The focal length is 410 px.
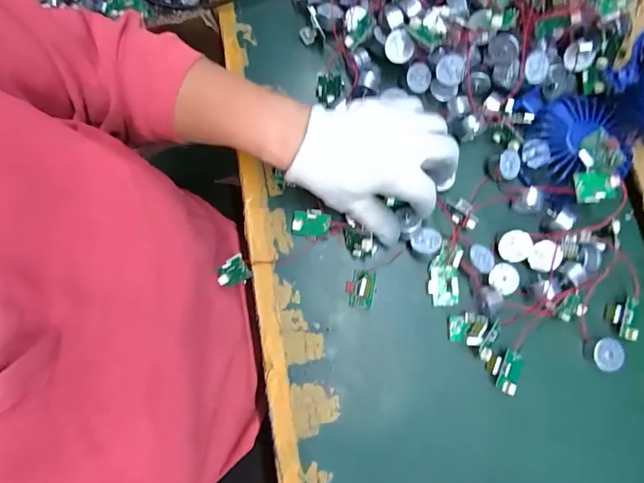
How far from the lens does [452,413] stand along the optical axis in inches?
15.19

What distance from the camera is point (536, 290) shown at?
32.4 centimetres

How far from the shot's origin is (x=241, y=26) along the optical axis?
1.207ft

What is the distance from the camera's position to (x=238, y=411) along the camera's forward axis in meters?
0.361

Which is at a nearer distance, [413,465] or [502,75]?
[502,75]

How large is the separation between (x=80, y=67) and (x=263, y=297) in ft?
0.694

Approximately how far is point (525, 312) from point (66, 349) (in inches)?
11.92

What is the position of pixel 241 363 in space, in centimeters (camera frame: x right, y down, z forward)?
(-7.1, 10.8, 36.8)

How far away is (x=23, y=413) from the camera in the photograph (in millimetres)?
178

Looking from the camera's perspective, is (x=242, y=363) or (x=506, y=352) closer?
(x=506, y=352)

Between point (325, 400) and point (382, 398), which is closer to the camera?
point (325, 400)

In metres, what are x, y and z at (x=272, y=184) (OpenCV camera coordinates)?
(-0.042, -0.049, 0.346)

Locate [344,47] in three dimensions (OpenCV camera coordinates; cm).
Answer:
(1.9, -16.8, 34.9)

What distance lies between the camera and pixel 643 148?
34.4 centimetres

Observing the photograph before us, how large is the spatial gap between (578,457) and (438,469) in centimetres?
11.1

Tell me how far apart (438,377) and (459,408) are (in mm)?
31

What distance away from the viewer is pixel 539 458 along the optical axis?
1.160 feet

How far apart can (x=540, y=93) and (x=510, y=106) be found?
47mm

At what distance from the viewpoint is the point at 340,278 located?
33.8 centimetres

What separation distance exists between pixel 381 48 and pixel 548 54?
0.443 feet

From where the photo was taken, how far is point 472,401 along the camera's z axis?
0.382 m
